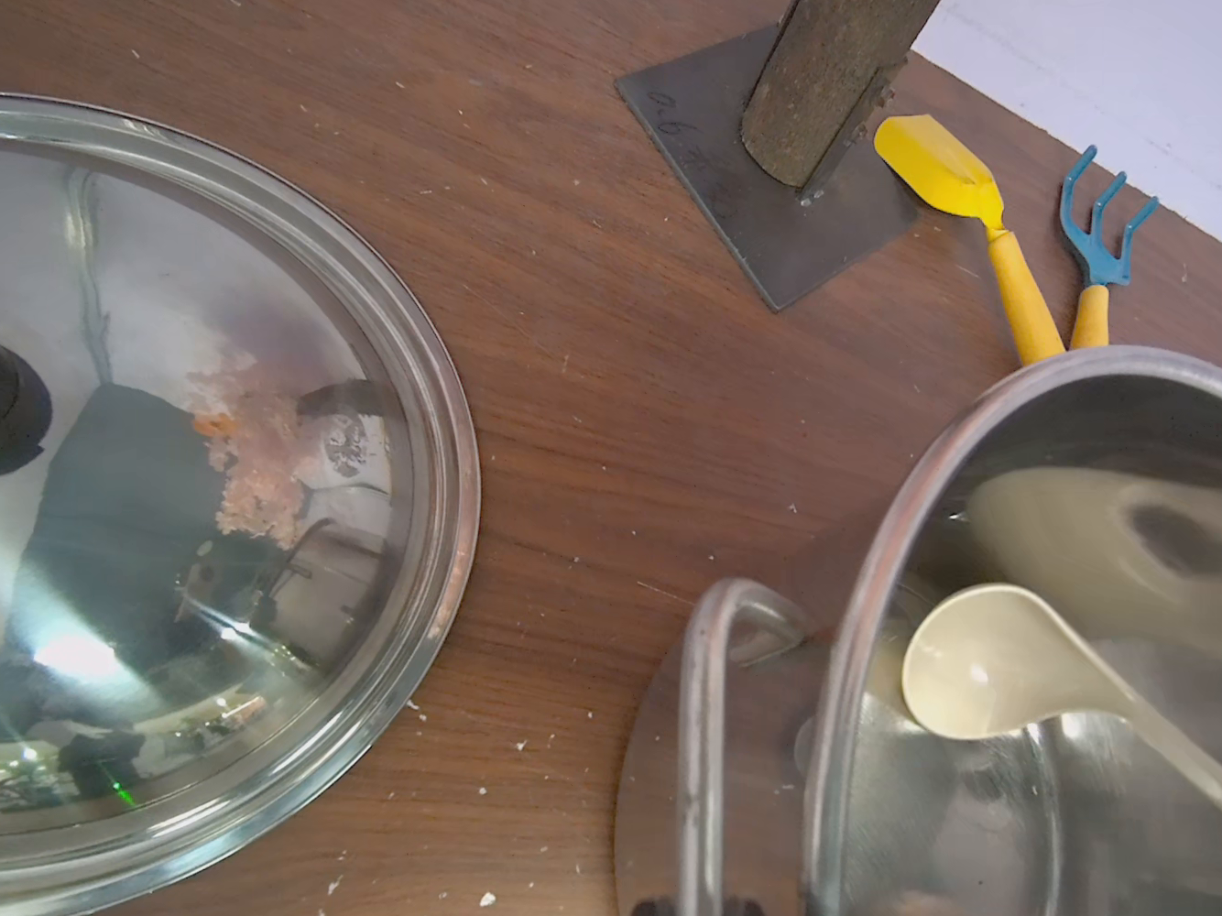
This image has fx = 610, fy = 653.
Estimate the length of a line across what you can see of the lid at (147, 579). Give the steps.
Physical span ≈ 27.7 cm
Edge pixels: (147, 120), (147, 893)
Apparent span = 893 − 120 = 773 px
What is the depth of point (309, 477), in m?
0.24
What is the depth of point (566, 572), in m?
0.28
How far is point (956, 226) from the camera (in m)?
0.48
